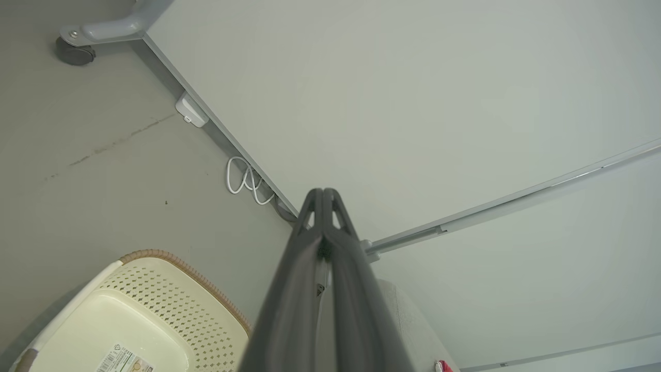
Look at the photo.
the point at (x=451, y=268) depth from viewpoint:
1.005 m
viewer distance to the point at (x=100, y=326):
0.382 m
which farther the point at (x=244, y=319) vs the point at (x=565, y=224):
The point at (x=565, y=224)
